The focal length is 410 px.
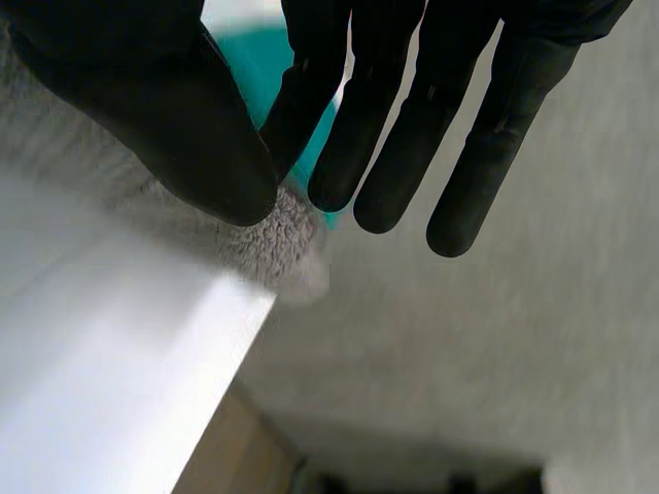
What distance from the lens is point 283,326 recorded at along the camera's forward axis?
1030mm

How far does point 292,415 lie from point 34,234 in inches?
47.59

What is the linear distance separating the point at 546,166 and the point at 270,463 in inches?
51.92

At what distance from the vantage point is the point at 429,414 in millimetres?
1066

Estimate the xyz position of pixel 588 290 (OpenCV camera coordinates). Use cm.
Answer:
(47.9, 8.6, 73.4)

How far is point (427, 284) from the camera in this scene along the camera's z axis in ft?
2.713

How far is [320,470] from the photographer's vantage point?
1.424 meters

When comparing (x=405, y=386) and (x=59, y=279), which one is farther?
(x=405, y=386)

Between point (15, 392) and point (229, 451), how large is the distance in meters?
1.280

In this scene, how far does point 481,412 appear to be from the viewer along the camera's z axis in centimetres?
100.5

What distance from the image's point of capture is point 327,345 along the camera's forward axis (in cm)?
102.0

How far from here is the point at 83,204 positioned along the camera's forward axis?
0.202 meters

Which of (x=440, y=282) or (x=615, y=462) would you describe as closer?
(x=440, y=282)

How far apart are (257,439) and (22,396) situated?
137.2 cm

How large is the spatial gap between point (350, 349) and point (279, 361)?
229 millimetres

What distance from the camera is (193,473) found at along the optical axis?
1.168 meters

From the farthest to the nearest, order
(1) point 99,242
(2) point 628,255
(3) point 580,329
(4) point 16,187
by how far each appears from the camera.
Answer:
(3) point 580,329, (2) point 628,255, (1) point 99,242, (4) point 16,187

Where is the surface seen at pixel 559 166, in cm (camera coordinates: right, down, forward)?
(36.3, -12.1, 62.6)

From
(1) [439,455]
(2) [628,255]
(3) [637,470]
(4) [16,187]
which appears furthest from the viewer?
(1) [439,455]

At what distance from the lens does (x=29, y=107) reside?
186 mm

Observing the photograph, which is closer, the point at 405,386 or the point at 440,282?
the point at 440,282

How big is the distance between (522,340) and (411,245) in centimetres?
31.9

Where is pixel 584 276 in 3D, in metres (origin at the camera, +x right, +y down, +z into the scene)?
(0.462, 0.058, 0.720)
